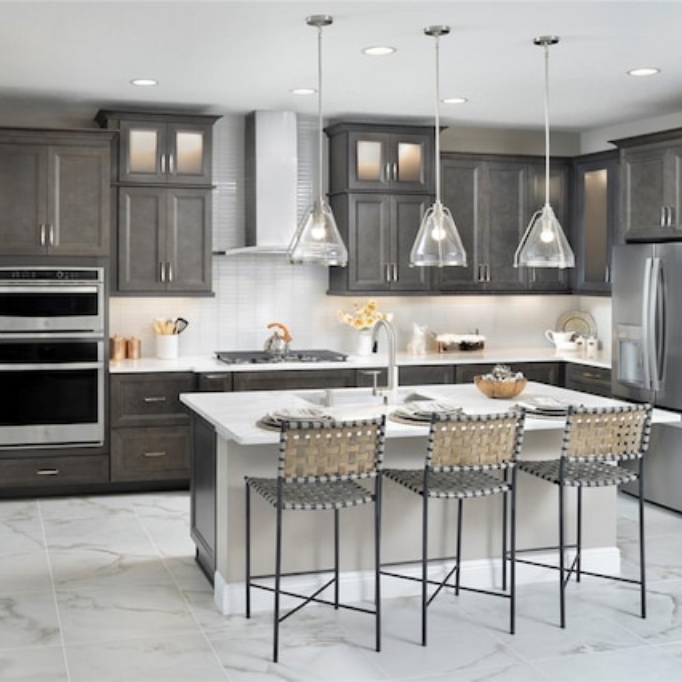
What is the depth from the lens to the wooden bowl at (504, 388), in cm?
537.5
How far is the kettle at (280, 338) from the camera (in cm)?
765.6
